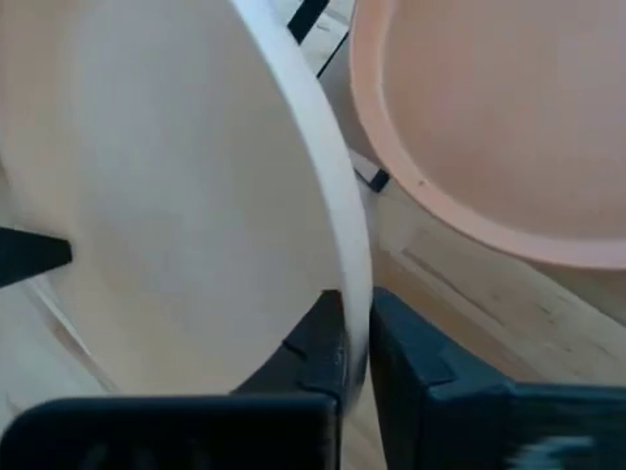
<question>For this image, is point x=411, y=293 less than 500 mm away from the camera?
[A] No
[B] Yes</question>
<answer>B</answer>
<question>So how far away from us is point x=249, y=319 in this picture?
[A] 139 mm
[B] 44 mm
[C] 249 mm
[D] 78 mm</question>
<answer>A</answer>
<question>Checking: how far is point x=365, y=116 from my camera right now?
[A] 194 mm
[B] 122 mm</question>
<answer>A</answer>
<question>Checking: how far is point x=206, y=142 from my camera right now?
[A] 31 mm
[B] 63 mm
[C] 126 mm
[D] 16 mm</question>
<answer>C</answer>
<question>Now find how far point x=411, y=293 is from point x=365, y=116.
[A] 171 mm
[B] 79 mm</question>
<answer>A</answer>
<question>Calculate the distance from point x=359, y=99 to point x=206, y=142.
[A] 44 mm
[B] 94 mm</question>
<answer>B</answer>
